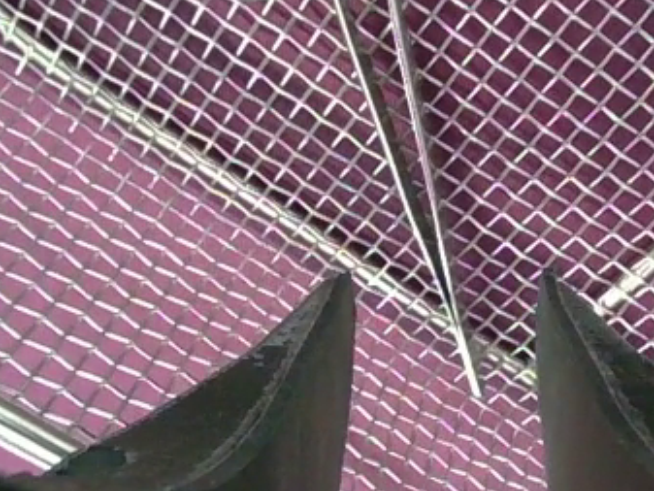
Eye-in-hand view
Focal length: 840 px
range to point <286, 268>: 19.0cm
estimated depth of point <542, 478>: 19.3cm
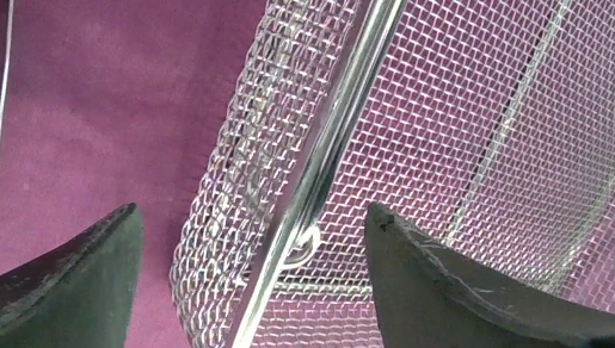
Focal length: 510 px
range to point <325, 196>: 14.7cm
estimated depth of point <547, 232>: 37.7cm
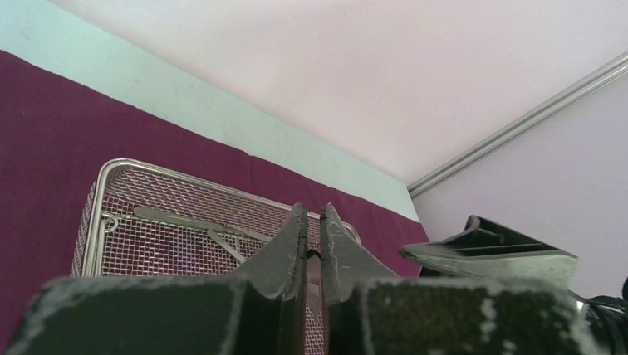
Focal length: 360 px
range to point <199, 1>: 48.5cm
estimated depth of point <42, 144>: 34.6cm
